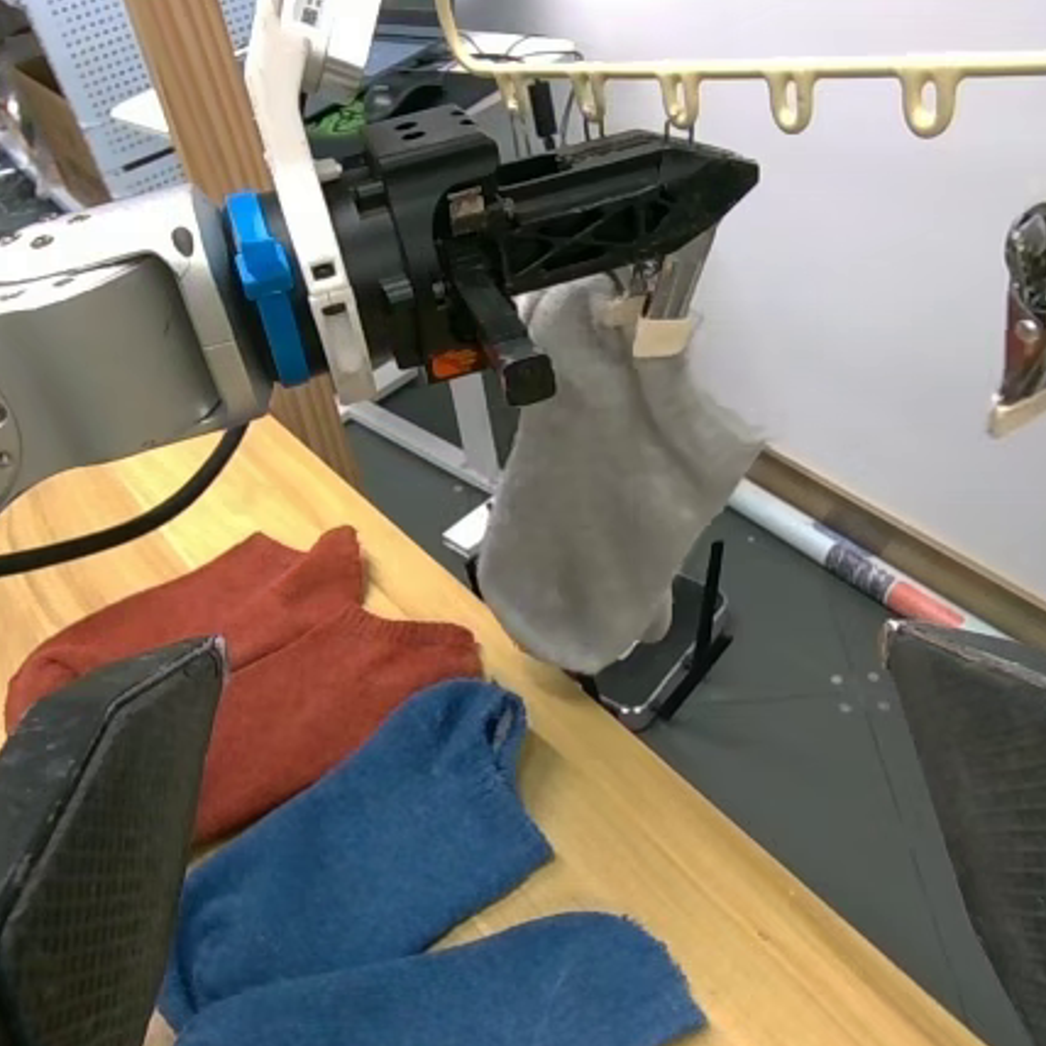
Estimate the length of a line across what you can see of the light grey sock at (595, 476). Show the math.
Real span ≈ 8.1 cm
Edge pixels: (508, 462), (727, 498)
Span in the image = √((727 - 508)² + (498 - 462)²) = 222 px
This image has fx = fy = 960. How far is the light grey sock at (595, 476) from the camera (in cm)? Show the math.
Distance = focal length · real span / span in the image = 960 · 8.1 / 222 = 35.0 cm
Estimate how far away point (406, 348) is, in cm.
24.6
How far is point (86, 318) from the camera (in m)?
0.22
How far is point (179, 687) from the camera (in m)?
0.09
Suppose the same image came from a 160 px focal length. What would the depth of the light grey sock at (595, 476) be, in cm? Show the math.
Distance = focal length · real span / span in the image = 160 · 8.1 / 222 = 5.8 cm
